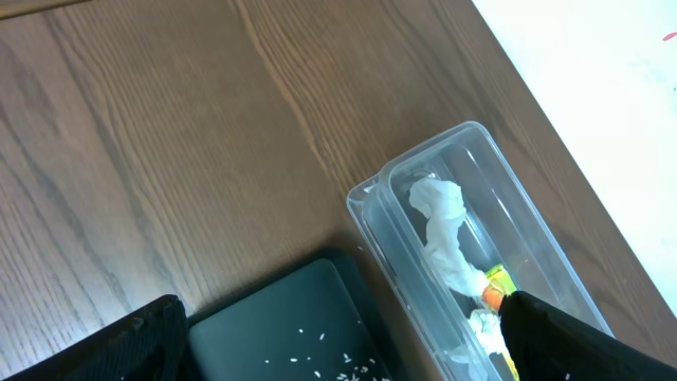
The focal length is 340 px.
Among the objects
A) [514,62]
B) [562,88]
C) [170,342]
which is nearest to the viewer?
[170,342]

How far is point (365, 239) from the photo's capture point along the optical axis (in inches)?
15.45

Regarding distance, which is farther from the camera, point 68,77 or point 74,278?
point 68,77

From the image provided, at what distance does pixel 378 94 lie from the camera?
1.476ft

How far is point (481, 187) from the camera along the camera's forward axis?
0.424m

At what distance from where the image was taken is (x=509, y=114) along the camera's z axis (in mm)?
502

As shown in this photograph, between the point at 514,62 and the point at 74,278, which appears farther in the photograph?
the point at 514,62

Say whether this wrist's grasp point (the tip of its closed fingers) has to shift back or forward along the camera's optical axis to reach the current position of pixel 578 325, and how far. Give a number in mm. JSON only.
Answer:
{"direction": "back", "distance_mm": 25}

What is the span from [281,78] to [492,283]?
0.348 metres

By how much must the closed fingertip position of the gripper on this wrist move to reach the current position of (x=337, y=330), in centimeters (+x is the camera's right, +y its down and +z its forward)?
(-0.2, 11.1, 26.2)

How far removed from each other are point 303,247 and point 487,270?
23.1 centimetres

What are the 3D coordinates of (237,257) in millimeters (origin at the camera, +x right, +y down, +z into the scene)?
(-107, 68, 353)

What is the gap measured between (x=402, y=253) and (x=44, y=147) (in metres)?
0.376

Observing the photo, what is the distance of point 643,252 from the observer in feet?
1.591

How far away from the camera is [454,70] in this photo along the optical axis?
1.627ft

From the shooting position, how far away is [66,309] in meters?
0.303

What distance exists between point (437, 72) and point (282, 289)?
14.14 inches

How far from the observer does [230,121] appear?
38.8 centimetres

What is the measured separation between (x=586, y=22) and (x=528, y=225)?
0.264m

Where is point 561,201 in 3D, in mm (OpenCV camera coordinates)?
(313, 14, 486)

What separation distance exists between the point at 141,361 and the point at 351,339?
0.307m

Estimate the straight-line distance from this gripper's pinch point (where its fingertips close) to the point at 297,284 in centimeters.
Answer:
27.3

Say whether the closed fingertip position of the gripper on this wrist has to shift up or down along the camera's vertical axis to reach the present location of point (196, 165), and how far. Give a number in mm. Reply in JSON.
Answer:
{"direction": "up", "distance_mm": 61}

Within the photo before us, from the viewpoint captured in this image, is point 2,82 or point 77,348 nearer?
point 77,348

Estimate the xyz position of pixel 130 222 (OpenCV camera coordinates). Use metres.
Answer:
(-0.207, 0.031, 0.335)

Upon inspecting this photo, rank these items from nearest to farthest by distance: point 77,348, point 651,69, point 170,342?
1. point 77,348
2. point 170,342
3. point 651,69

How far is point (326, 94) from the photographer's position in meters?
0.429
